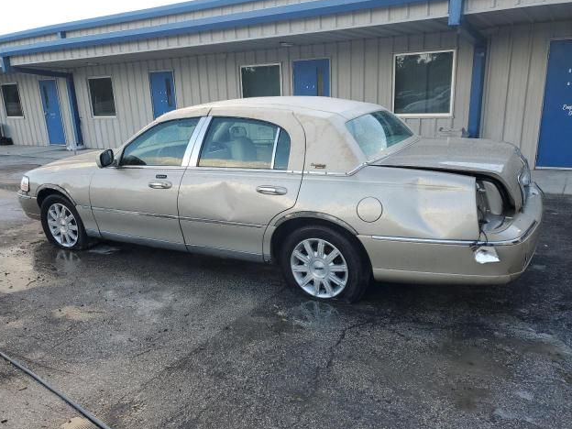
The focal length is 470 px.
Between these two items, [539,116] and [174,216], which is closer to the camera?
[174,216]

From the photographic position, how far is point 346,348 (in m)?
3.26

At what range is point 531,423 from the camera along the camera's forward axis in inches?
97.0

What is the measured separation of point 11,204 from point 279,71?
6.35 metres

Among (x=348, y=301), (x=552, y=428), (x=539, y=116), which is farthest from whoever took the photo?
(x=539, y=116)

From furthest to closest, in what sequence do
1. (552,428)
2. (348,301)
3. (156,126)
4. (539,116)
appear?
(539,116)
(156,126)
(348,301)
(552,428)

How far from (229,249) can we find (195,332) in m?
0.89

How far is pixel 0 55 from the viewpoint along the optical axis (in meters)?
13.5

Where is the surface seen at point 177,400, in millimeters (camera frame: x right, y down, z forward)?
(-640, 1094, 2783)

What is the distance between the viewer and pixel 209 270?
15.8ft

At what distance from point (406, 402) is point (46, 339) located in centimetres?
263

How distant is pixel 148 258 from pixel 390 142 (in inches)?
114

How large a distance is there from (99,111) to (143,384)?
13.5 metres

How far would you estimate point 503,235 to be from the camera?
10.6 feet

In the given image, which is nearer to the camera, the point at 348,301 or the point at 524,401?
the point at 524,401

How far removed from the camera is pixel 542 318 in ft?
11.6

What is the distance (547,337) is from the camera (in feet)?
10.7

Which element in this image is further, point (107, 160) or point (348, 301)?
point (107, 160)

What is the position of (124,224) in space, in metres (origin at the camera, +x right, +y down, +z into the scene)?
(-1.65, 0.10, 4.81)

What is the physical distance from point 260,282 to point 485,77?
690cm

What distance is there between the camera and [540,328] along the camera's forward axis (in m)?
3.40

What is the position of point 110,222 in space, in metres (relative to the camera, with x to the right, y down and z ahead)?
(-1.83, 0.08, 4.92)

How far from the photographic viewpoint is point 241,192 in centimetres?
401
